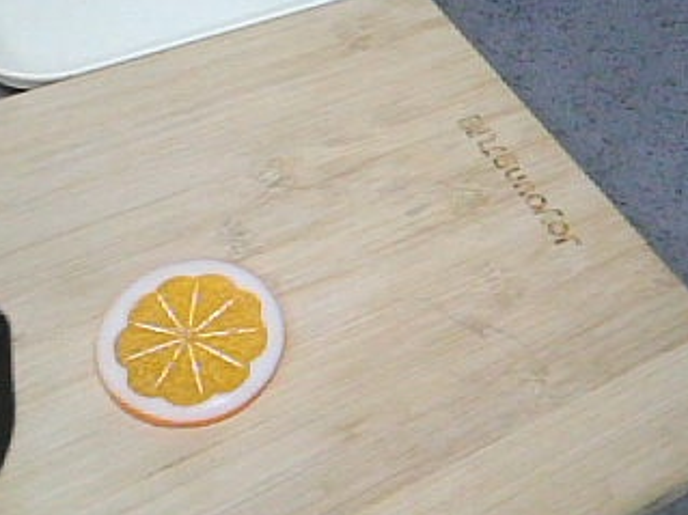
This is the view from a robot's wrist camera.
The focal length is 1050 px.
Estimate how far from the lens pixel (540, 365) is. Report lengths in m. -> I'd estimate 0.342 m.
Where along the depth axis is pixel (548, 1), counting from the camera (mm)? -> Its depth is about 464 mm.
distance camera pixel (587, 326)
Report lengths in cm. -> Pixel (587, 326) sits about 35.0 cm away.
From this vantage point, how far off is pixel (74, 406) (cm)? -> 32.9 cm or so.
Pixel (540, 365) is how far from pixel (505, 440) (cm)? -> Best guess: 2.8 cm.
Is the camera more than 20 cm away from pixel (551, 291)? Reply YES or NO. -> YES.
